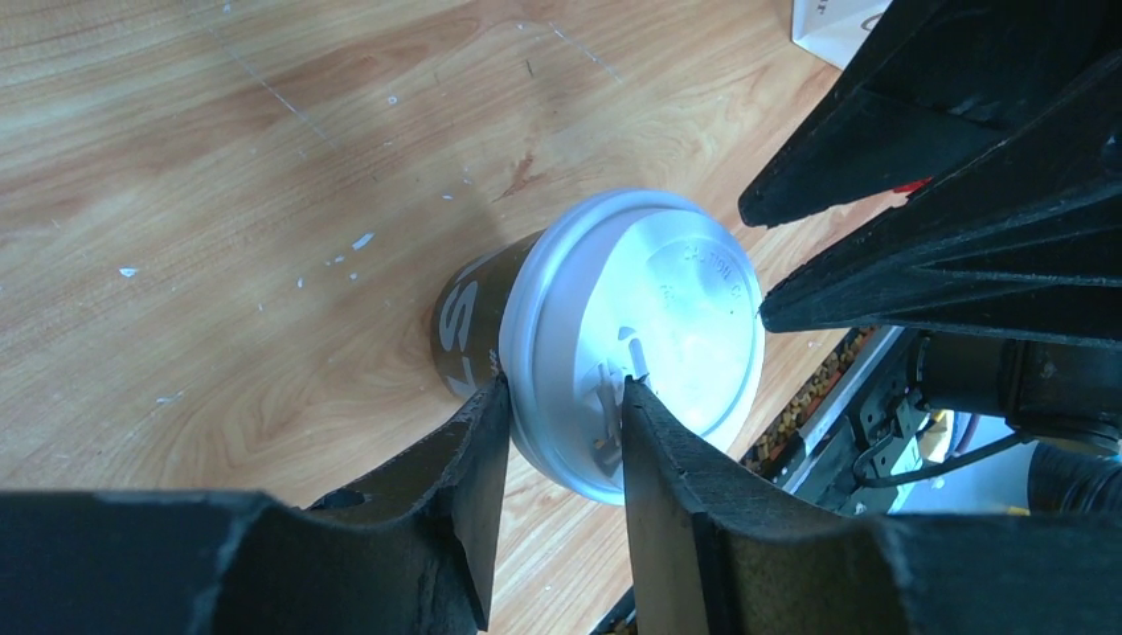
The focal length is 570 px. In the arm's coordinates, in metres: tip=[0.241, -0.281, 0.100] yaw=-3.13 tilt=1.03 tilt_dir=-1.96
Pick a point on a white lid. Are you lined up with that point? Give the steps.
White lid: at (633, 303)
Spot straight below the gripper: (565, 389)
Error right in the image ≈ 0.008 m
Error up in the image ≈ 0.022 m
Image right, in the arm's axes = (cos(yaw), sin(yaw)) = (cos(-3.13), sin(-3.13)) = (-1.000, -0.012)
Image up, in the arm's axes = (-sin(yaw), cos(yaw)) = (0.012, -1.000)
Move = error right × image right + error up × image up = 0.008 × (-1.000, -0.012) + 0.022 × (0.012, -1.000) = (-0.008, -0.022) m
Target = tip + move = (0.241, -0.281) + (-0.008, -0.022) = (0.233, -0.303) m
Distance to move = √((-0.008)² + (-0.022)²) = 0.023 m
Lined up (within 0.02 m)? 0.023 ≥ 0.02, so no
